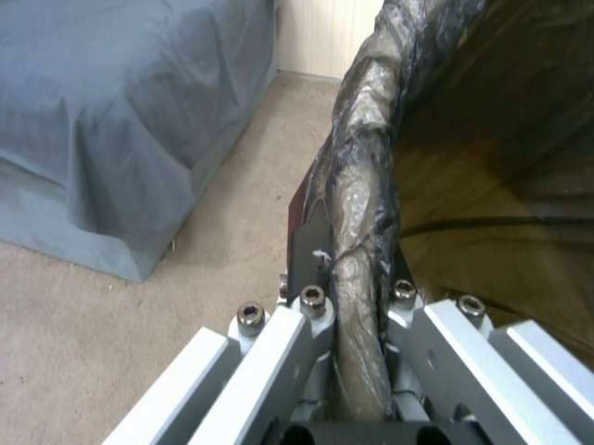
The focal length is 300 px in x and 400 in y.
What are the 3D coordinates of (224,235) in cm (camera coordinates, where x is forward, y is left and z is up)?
(62.8, 15.1, -1.1)

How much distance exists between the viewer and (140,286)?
552 mm

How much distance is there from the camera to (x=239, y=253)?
597mm

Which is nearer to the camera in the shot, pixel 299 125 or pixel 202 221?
pixel 202 221

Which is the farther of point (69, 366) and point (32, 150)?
point (69, 366)

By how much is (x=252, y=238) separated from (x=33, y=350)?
0.38 metres

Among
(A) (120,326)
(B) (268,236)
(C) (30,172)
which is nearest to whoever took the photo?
(C) (30,172)

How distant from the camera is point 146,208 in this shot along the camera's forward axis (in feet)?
1.42

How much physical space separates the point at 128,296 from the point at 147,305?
0.04 meters

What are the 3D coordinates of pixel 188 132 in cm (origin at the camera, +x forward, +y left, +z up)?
(50.2, 18.1, 11.9)

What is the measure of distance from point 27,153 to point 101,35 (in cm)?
15.9

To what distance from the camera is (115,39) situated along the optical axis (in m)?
0.43

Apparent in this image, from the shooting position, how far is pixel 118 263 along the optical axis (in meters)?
0.53

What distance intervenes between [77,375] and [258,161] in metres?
0.49

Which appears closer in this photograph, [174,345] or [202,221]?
[174,345]

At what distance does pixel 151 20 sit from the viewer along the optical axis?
48.1 centimetres

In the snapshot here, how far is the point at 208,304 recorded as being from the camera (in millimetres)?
529

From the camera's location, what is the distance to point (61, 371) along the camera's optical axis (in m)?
0.46

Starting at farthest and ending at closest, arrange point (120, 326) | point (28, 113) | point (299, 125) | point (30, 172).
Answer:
point (299, 125) → point (120, 326) → point (30, 172) → point (28, 113)

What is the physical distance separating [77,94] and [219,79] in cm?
26.7

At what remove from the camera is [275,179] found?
73.4 cm

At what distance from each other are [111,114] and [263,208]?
0.35 metres

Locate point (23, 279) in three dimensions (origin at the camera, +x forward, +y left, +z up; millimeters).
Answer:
(563, 512, -70)
